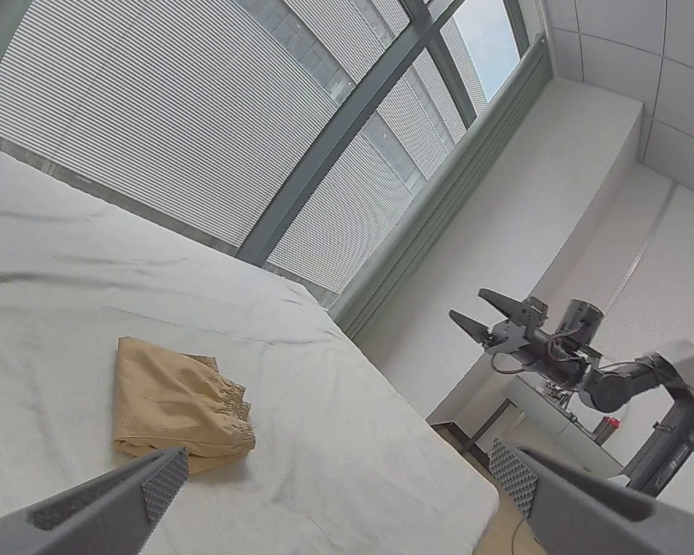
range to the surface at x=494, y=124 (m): 2.08
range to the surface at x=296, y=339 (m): 1.14
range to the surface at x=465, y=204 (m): 2.35
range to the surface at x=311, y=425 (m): 0.72
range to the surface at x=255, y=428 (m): 0.59
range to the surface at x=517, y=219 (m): 2.11
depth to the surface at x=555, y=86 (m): 2.18
